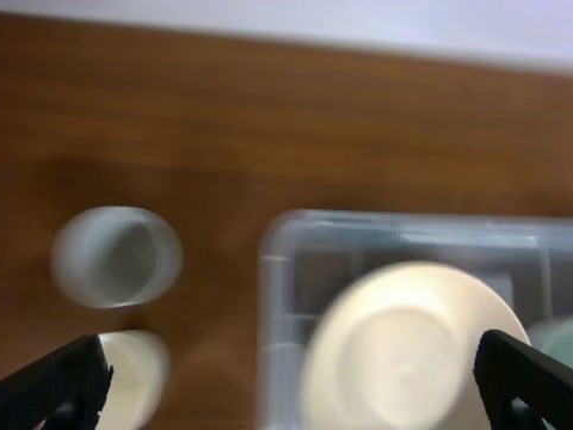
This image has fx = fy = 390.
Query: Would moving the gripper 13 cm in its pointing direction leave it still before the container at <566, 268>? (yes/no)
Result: Yes
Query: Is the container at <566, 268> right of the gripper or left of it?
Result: Right
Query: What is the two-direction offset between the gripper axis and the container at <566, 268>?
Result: 29.2 cm right / 16.1 cm down
